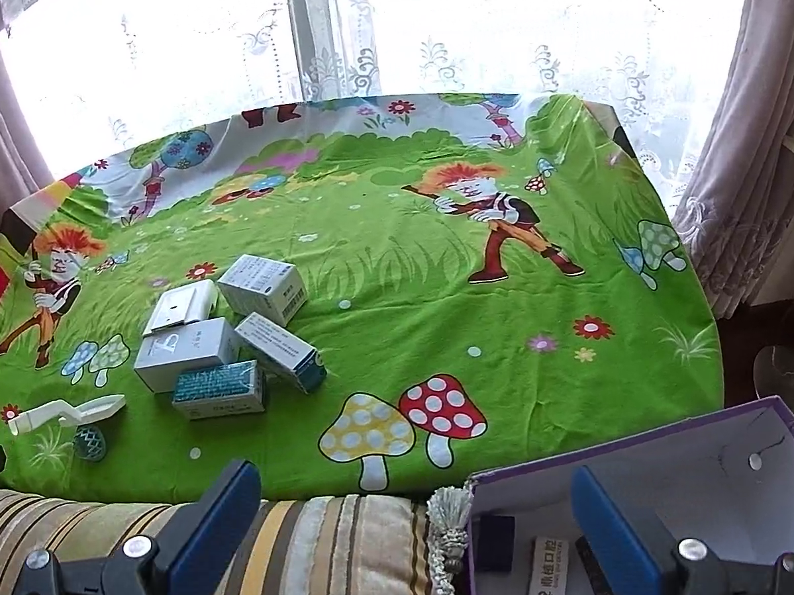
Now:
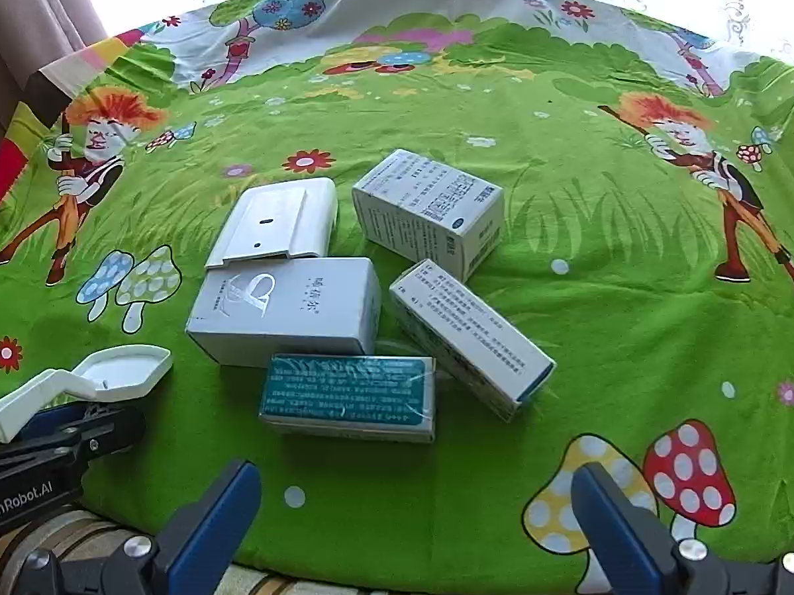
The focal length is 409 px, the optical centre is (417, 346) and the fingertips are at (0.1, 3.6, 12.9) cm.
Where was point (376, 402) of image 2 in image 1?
[227, 385]
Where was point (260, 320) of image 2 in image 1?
[171, 356]
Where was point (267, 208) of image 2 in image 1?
[174, 300]
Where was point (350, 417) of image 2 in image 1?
[215, 394]
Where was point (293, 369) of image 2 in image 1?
[188, 378]
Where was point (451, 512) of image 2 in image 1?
[276, 447]
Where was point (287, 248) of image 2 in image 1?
[183, 319]
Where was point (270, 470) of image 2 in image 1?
[183, 441]
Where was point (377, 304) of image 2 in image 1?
[235, 343]
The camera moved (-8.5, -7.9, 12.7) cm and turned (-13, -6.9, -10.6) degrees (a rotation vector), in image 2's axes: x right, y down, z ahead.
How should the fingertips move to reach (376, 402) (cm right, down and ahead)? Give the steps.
In image 1: (227, 385)
Lens distortion: large, but it has little effect on this depth
Without the rotation = (227, 385) rotated by (13, 6.9, 10.6) degrees = (287, 262)
Parallax in y = 262 - 402 = -140 px
Pixels from centre = 262 - 346 = -84 px
Depth = (focal length × move down - pixels from centre × move ahead) / parallax = (409 × (-7.9) - (-84) × 12.7) / (-140) = (-3231.1 - (-1066.8)) / (-140) = -2164.3 / (-140) = 15.5 cm
Right of the camera = (x - centre x) × depth / focal length = (376 - 417) × 15.5 / 409 = -1.6 cm
Down from the camera = (y - centre y) × depth / focal length = (402 - 346) × 15.5 / 409 = 2.1 cm
From the fingertips = (right, down, depth) - fingertips = (-1.6, 2.1, 15.5) - (0.1, 3.6, 12.9) = (-1.7, -1.5, 2.6) cm
Would the fingertips close on that exact spot? no
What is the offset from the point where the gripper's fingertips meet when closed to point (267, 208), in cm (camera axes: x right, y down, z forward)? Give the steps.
In image 1: (174, 300)
Lens distortion: too large to triangulate
Depth by eye ≈ 20.1 cm
Right of the camera ≈ -8.1 cm
Down from the camera ≈ -7.5 cm
From the fingertips = (right, down, depth) - fingertips = (-8.1, -7.5, 20.1) - (0.1, 3.6, 12.9) = (-8.2, -11.1, 7.2) cm
Would the fingertips close on that exact spot? no
